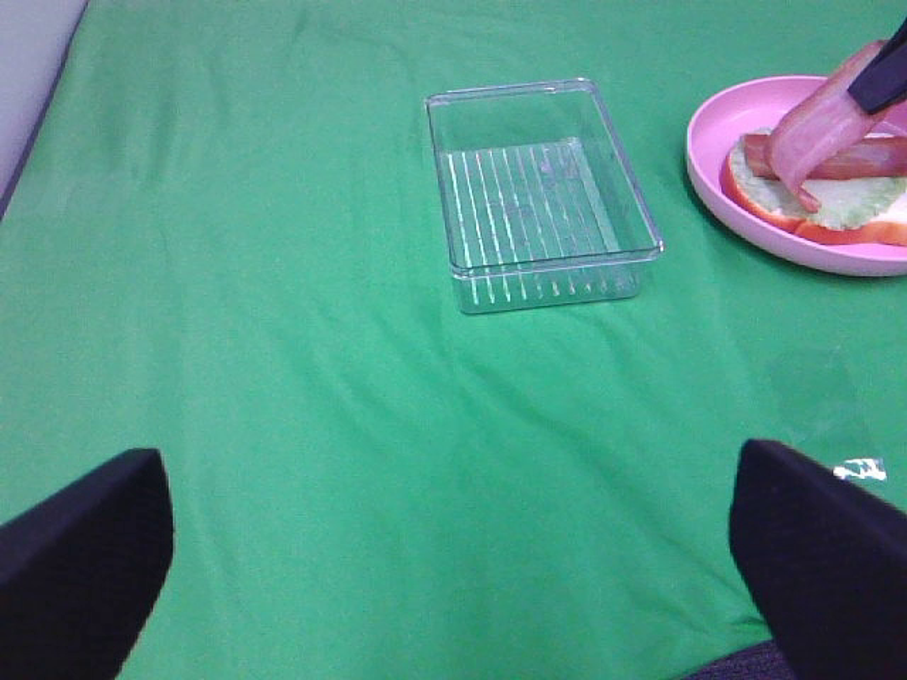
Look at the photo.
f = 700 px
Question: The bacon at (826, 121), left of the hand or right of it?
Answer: right

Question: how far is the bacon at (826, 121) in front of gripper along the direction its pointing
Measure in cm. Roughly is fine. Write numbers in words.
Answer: thirty-six centimetres

